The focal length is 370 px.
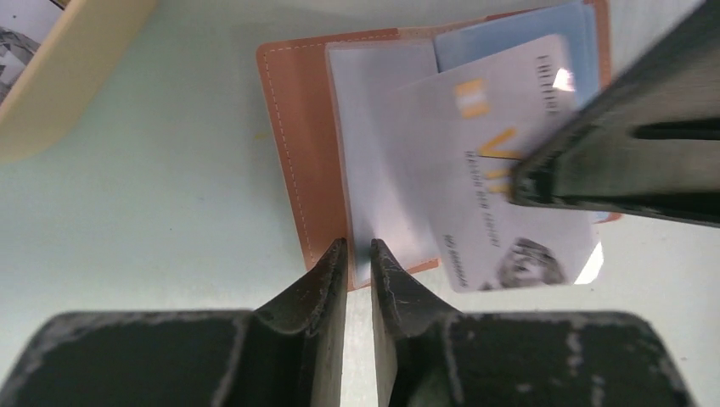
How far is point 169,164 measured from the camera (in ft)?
0.490

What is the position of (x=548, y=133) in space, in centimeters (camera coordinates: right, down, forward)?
(5.9, -2.3, 11.5)

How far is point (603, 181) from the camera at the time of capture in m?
0.108

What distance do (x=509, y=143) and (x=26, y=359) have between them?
124 mm

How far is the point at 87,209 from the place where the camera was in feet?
0.478

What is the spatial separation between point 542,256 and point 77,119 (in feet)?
0.592

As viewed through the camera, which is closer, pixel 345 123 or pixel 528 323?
pixel 528 323

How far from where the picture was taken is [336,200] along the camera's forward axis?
157 millimetres

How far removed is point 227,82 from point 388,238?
0.093m

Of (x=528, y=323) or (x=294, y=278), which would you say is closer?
(x=528, y=323)

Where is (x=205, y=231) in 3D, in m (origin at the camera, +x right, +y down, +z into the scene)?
(-0.068, 0.012, 0.156)

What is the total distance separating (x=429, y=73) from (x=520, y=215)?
0.231ft

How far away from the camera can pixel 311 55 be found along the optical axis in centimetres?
14.5

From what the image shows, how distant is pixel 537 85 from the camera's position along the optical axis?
115mm

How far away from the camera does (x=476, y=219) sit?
133 mm

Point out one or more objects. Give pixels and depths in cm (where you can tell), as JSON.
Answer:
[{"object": "clear sleeve", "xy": [374, 127]}, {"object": "white credit card", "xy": [500, 170], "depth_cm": 12.5}, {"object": "card holder", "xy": [297, 136], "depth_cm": 14.8}, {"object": "pale tan oval tray", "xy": [50, 84], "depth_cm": 10.9}]

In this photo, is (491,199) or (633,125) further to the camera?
(491,199)

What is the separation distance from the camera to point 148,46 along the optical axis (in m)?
0.140
